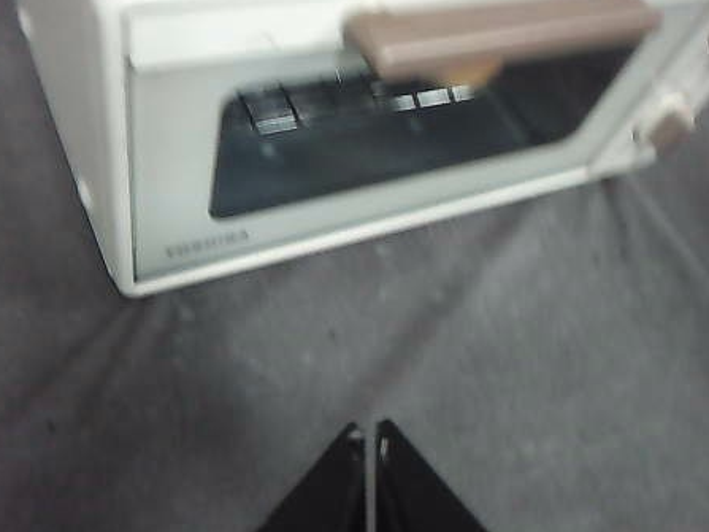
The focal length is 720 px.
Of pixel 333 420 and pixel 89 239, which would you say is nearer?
pixel 333 420

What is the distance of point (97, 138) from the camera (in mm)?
275

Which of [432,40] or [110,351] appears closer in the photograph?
[432,40]

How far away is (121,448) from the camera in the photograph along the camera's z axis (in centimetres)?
33.9

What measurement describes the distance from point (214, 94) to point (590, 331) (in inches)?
11.21

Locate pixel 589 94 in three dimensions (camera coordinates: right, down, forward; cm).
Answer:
(13.3, -9.7, 40.6)

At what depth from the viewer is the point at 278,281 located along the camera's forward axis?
0.409 meters

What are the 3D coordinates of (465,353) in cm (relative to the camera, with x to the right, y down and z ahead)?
(6.4, 5.0, 41.1)

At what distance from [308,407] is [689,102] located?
296mm

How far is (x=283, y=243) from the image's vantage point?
0.381 m

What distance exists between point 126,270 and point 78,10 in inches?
5.19

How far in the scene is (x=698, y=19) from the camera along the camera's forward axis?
0.364 m

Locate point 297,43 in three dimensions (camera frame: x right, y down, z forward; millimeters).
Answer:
(-20, -78, 254)

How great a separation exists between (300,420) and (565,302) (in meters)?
0.188

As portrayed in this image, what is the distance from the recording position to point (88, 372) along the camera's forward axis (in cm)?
35.5

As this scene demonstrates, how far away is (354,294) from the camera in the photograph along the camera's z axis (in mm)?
416

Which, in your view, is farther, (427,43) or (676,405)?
(676,405)

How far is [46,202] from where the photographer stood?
0.402 metres

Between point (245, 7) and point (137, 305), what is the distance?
0.198 meters

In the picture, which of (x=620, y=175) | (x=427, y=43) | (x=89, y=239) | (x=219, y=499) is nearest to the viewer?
(x=427, y=43)

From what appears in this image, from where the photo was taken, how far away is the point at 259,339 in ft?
1.268

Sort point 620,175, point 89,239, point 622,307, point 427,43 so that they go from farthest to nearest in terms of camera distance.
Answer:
point 620,175 → point 622,307 → point 89,239 → point 427,43

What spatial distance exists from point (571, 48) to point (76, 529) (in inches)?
11.33
